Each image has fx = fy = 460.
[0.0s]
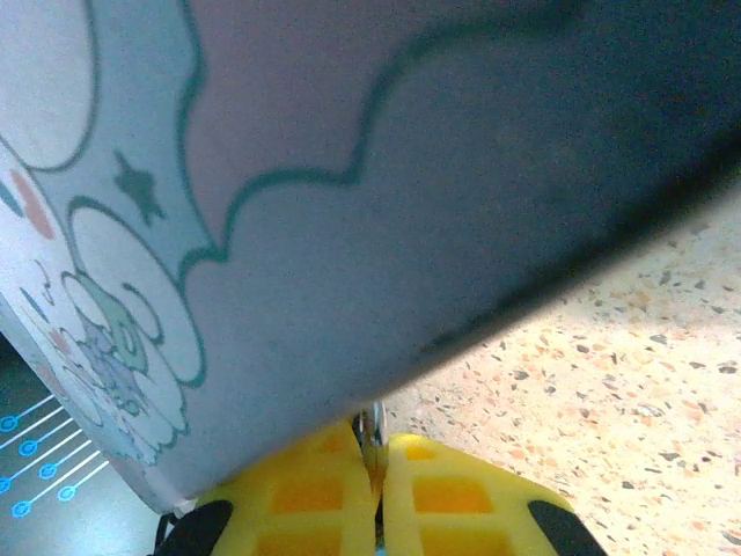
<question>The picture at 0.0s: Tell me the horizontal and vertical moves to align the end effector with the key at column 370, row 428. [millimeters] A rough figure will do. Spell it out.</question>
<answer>left two millimetres / up thirteen millimetres</answer>
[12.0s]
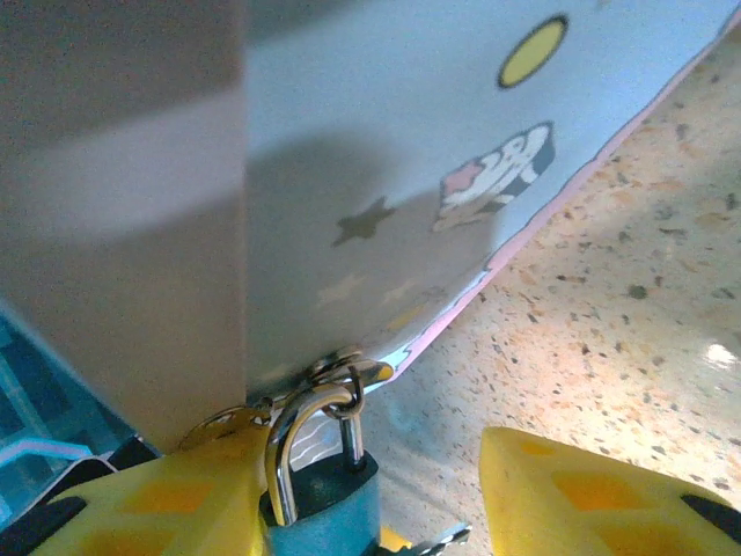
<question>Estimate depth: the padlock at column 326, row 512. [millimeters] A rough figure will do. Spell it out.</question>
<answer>eighty-six millimetres</answer>
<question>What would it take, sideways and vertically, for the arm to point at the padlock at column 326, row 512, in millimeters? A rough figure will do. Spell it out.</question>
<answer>left ten millimetres / down five millimetres</answer>
